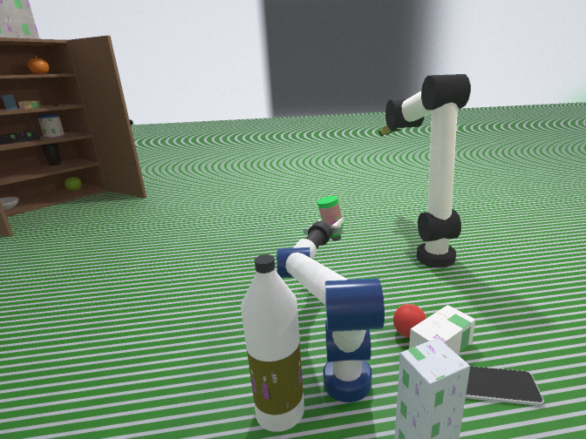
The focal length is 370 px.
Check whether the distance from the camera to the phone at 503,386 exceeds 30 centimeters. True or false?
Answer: true
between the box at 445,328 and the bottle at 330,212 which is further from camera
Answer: the bottle
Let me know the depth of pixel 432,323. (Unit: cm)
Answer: 76.0 centimeters
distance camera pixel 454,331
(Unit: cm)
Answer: 73.1 centimeters
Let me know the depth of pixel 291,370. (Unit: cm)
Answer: 59.6 centimeters
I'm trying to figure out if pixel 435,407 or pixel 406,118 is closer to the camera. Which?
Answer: pixel 435,407
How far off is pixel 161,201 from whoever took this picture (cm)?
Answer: 184.7 centimeters
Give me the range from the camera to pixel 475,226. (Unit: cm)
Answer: 133.9 centimeters
